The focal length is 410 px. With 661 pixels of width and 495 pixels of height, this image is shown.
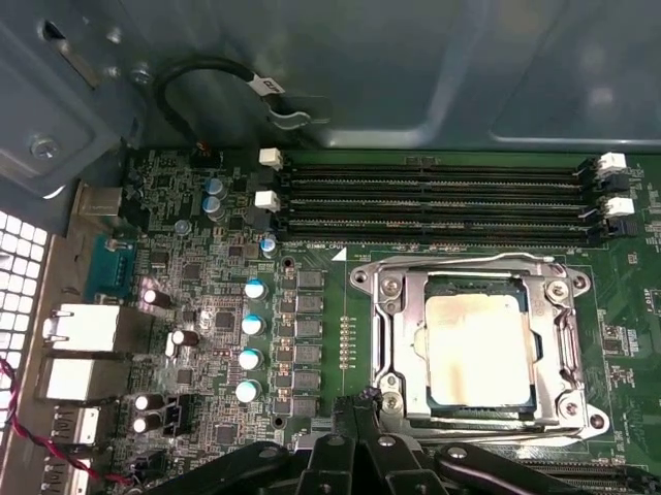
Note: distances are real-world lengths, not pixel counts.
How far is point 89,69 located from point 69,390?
110mm

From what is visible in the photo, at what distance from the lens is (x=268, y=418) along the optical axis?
0.547 ft

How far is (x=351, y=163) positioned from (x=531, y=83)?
0.266ft

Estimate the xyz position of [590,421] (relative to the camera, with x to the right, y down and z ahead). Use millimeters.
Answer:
(104, 67, 161)

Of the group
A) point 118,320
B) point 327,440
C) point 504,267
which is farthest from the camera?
point 504,267

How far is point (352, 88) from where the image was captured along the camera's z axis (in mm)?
161

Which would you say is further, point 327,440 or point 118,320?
point 118,320

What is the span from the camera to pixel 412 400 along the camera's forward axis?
0.524ft

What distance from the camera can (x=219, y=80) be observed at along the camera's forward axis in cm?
15.5

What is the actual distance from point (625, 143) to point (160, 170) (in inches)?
8.67

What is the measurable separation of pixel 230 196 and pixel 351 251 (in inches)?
2.48

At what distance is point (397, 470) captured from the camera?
0.299ft

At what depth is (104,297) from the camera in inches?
6.95

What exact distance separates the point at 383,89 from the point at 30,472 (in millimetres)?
192

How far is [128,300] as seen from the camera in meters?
0.181

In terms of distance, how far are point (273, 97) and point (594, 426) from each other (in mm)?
184

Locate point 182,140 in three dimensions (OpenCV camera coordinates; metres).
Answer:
(-0.069, -0.053, 0.192)

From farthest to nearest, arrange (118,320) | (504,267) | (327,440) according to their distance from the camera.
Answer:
(504,267)
(118,320)
(327,440)

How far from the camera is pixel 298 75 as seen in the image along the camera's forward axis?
15.6 centimetres

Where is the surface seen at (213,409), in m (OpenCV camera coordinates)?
(-0.048, 0.065, 0.168)

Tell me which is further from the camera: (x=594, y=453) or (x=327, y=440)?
(x=594, y=453)

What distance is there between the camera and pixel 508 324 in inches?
6.51

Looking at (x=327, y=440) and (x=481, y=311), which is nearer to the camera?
(x=327, y=440)
